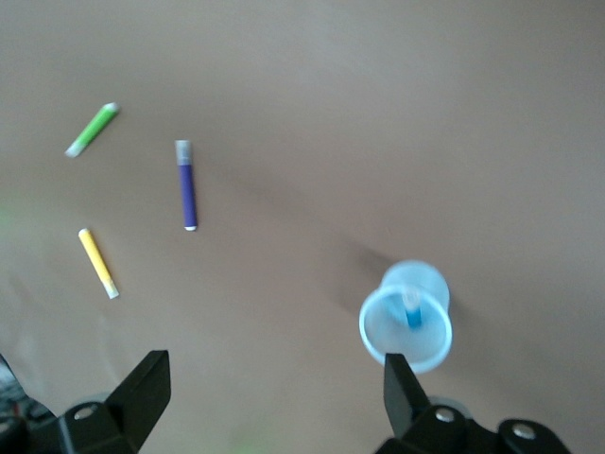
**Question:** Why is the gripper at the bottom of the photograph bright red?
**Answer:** It is black, not red.

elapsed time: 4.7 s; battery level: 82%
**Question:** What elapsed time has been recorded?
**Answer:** The recorded elapsed time is 4.7 seconds.

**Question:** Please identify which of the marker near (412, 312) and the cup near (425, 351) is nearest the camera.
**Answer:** the cup

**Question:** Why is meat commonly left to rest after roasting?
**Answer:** Resting helps the meat retain its juices when it is carved.

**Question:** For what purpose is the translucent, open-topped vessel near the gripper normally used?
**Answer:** It is normally used for holding liquids or small items.

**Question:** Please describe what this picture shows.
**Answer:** A black gripper is positioned above a plain, brownish-grey surface on which lie a light blue cup and several slim, coloured, marker-like objects.

